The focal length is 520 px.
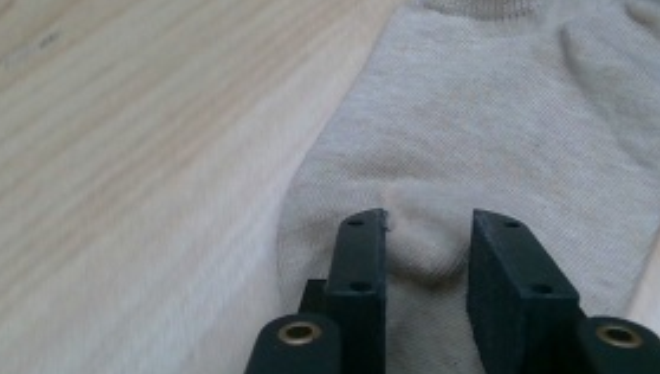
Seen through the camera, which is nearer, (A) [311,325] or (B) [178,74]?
(A) [311,325]

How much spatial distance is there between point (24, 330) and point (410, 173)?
0.090m

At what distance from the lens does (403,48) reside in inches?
5.37

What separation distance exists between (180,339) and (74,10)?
10.7 centimetres

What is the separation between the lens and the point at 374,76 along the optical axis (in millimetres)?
131

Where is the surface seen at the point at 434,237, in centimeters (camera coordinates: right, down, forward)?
(2.1, 1.0, 10.0)

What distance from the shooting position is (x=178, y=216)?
125 mm

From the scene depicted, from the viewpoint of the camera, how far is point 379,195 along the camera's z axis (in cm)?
10.8

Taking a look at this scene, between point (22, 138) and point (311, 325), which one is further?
point (22, 138)

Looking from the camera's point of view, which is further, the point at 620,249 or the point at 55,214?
the point at 55,214

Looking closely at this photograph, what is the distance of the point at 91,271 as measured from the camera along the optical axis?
0.394 feet

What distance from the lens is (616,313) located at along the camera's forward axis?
92 mm

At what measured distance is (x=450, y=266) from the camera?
3.81 inches

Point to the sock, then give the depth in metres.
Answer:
(516, 119), 0.119 metres

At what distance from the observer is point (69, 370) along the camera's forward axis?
10.9 cm

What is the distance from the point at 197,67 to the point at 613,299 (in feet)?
0.391

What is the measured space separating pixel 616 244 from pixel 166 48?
12.7cm

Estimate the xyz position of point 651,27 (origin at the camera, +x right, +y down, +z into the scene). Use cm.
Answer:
(8.7, -4.3, 13.4)
